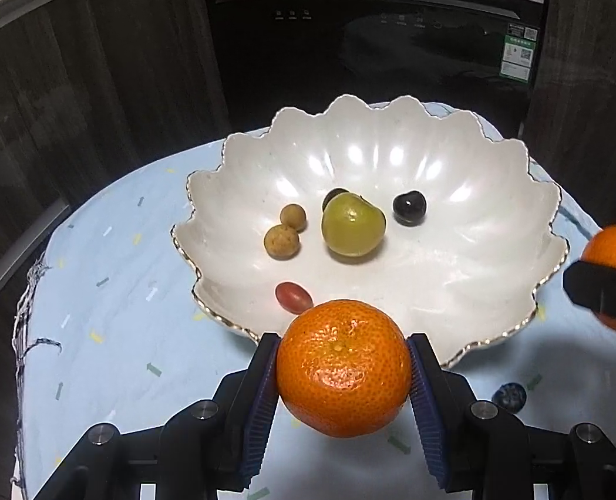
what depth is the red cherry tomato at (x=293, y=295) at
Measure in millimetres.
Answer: approx. 248 mm
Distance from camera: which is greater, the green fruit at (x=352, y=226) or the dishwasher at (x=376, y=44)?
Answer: the dishwasher
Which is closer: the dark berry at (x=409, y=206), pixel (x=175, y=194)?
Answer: the dark berry at (x=409, y=206)
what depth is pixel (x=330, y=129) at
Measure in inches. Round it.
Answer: approx. 14 in
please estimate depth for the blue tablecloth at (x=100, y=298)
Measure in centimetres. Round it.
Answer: approx. 29 cm
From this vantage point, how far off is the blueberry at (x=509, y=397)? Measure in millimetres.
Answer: approx. 183 mm
